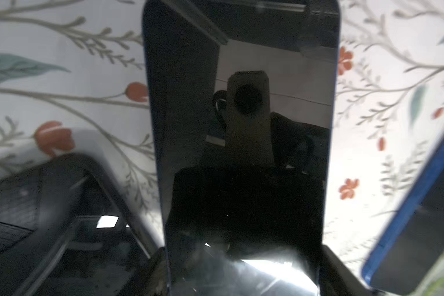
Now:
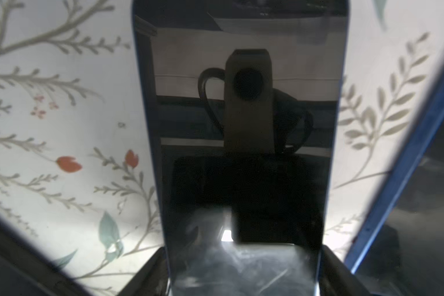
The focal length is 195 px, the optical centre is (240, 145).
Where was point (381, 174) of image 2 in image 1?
[392, 212]
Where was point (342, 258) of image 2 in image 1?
[361, 265]
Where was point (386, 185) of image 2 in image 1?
[394, 219]
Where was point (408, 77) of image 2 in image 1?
[415, 160]
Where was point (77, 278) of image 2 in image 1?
hidden
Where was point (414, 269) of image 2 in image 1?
[399, 273]
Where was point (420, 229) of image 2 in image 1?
[407, 247]
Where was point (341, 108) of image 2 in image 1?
[383, 172]
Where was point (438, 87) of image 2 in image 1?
[427, 168]
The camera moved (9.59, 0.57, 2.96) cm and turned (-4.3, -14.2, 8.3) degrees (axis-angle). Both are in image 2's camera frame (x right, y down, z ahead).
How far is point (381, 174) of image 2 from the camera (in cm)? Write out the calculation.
In image 1: (392, 212)
Lens distortion: small
Without the rotation = (392, 212) rotated by (4.3, 14.2, -8.3) degrees = (496, 180)
Disparity in x = 496 - 381 = 115 px
Pixels from centre = 496 - 240 = 256 px
Depth = (focal length × move right - pixels from centre × move ahead) / disparity = (195 × 9.59 - 256 × 2.96) / 115 = (1870.05 - 757.76) / 115 = 1112.29 / 115 = 9.7 cm
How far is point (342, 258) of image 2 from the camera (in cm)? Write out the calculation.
In image 1: (361, 265)
Lens distortion: small, but non-square pixels can throw off triangulation
Depth by eye ≈ 11.2 cm
